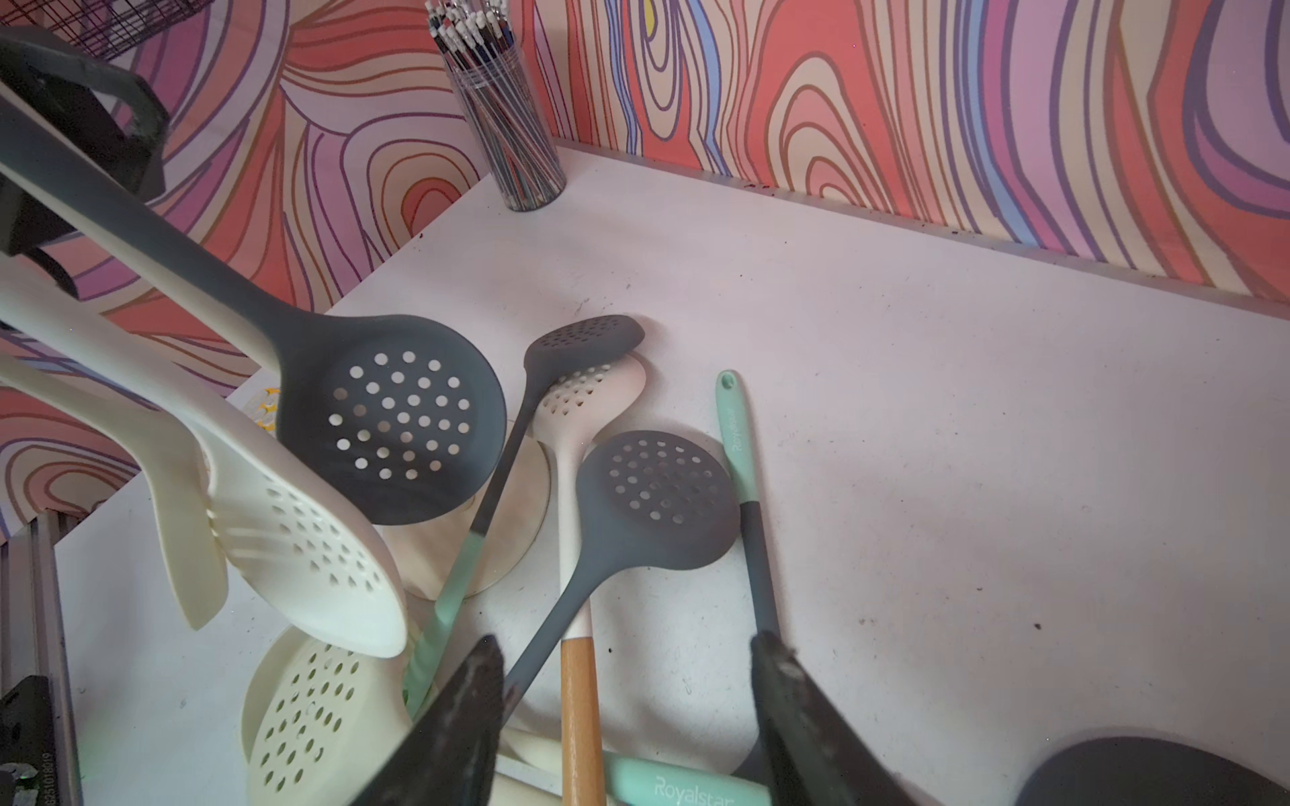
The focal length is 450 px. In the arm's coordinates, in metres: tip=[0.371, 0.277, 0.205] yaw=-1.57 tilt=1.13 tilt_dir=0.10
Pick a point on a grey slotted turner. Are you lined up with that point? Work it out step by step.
Grey slotted turner: at (392, 407)
Spot straight below the gripper: (700, 733)
Error right in the picture ≈ -0.138 m
Error up in the picture ≈ 0.124 m
Picture right, in the arm's axes = (cos(yaw), sin(yaw)) = (cos(-1.57), sin(-1.57)) = (0.001, -1.000)
Picture up, in the arm's axes = (-sin(yaw), cos(yaw)) = (1.000, 0.001)
Move = error right × picture right + error up × picture up = -0.138 × (0.001, -1.000) + 0.124 × (1.000, 0.001) = (0.124, 0.138) m
New position = tip + move = (0.371, 0.277) + (0.124, 0.138) = (0.495, 0.415) m
Length of the move = √(0.124² + 0.138²) = 0.186 m
Lined up (within 0.02 m)? 0.186 ≥ 0.02, so no
